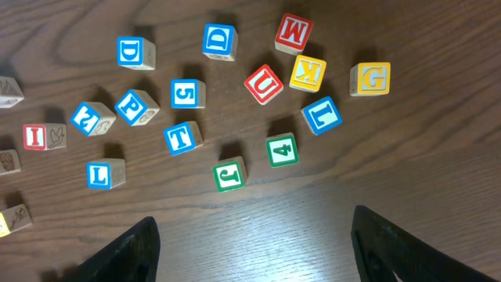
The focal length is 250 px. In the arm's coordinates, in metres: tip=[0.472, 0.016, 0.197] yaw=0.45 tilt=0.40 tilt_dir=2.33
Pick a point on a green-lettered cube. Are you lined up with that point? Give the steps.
Green-lettered cube: pixel (280, 143)
Spot straight below the gripper: (269, 165)
Gap right in the picture ≈ 0.011 m
Gap up in the picture ≈ 0.023 m
Picture right, in the arm's axes = (cos(yaw), sin(yaw)) = (cos(0.45), sin(0.45)) = (0.900, 0.435)
Picture up, in the arm's axes = (-sin(yaw), cos(yaw)) = (-0.435, 0.900)
Move = gap right × picture right + gap up × picture up = 0.011 × (0.900, 0.435) + 0.023 × (-0.435, 0.900) = (0.000, 0.025) m
New position = tip + move = (0.472, 0.016) + (0.000, 0.025) = (0.472, 0.041) m
Distance to move = √(0.000² + 0.025²) = 0.025 m
Lined up (within 0.02 m)? 0.025 ≥ 0.02, so no
